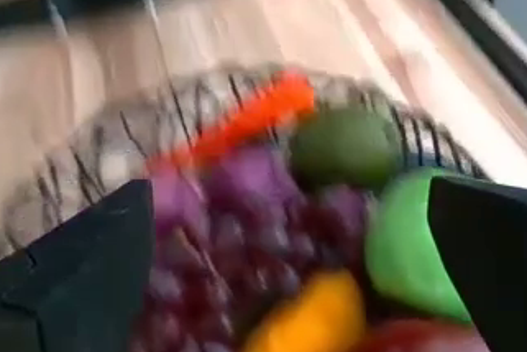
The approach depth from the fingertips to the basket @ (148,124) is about 27.1 centimetres.
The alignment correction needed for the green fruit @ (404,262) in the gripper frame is 6.6 centimetres right and 10.2 centimetres down.
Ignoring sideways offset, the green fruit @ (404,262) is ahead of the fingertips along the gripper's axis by 11.5 centimetres.
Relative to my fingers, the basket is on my left.
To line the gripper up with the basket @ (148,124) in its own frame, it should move 8.2 centimetres left and 9.4 centimetres down.
